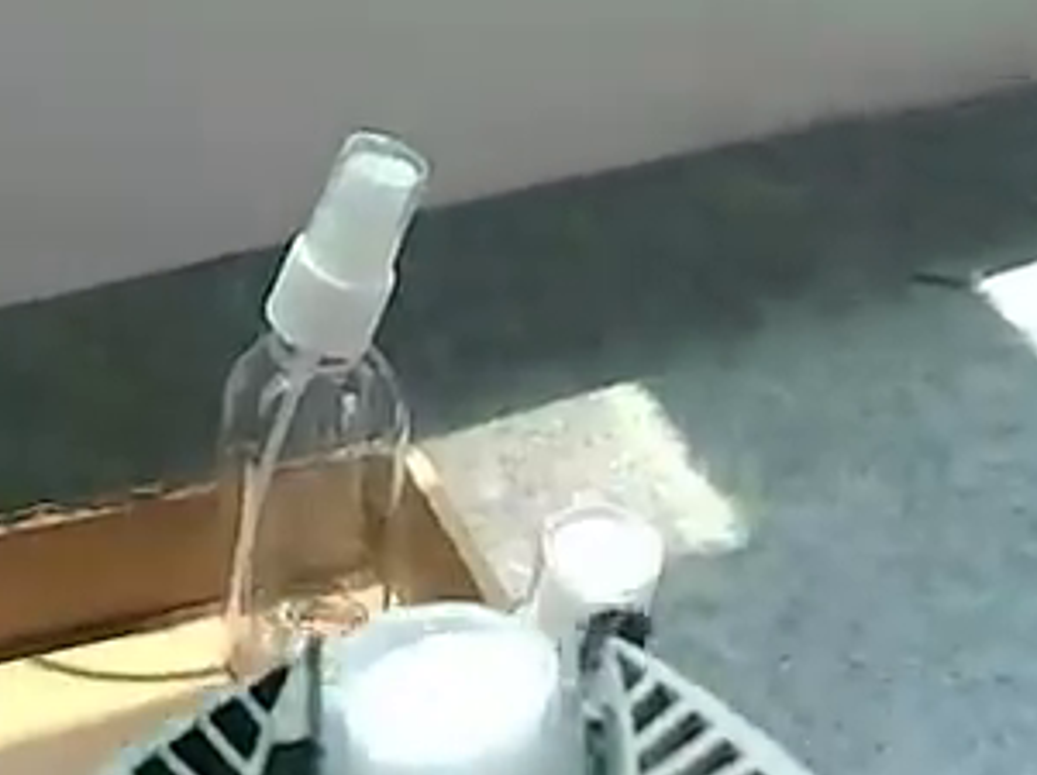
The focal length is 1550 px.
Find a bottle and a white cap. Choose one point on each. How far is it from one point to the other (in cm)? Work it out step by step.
Bottle: at (311, 449), depth ≈ 33.4 cm
White cap: at (335, 284), depth ≈ 30.3 cm
Difference across the image ≈ 3.2 cm
Depth difference = 33.4 - 30.3 = 3.1 cm
Straight-line distance = sqrt(difference across the image^2 + depth difference^2) = sqrt(3.2^2 + 3.1^2) = 4.5 cm
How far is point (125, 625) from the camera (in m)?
0.39
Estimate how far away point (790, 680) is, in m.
0.40
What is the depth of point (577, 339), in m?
0.49
